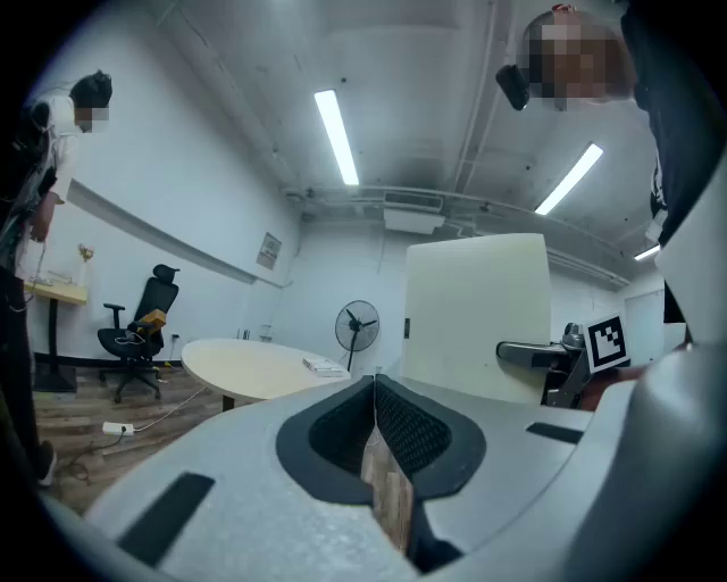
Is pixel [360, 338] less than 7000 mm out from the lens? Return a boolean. True
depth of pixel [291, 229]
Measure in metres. 3.246 m
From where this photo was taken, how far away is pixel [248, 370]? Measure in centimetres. 69.1 cm
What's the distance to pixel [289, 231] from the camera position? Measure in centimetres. 318.1 cm
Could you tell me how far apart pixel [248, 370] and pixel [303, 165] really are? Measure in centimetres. 296.6 cm
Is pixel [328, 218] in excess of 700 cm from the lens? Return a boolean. False
